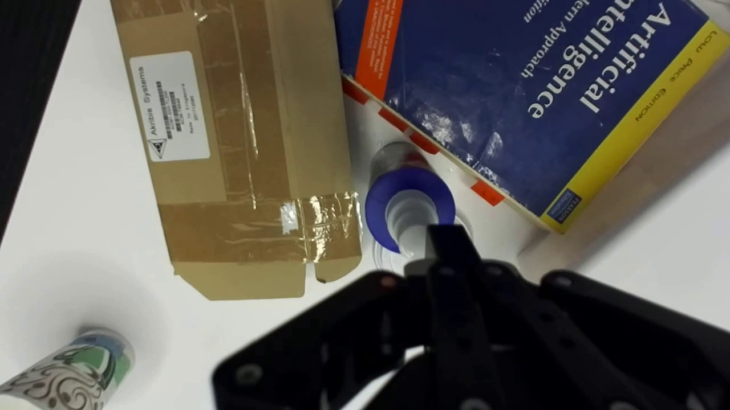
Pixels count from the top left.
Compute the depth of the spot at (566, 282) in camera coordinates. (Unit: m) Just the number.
0.118

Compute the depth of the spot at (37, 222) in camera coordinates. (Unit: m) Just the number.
0.380

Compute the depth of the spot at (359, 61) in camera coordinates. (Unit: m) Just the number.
0.303

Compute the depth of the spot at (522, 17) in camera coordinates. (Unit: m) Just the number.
0.296

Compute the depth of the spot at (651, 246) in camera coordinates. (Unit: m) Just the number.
0.253

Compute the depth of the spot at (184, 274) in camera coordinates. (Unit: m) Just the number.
0.338

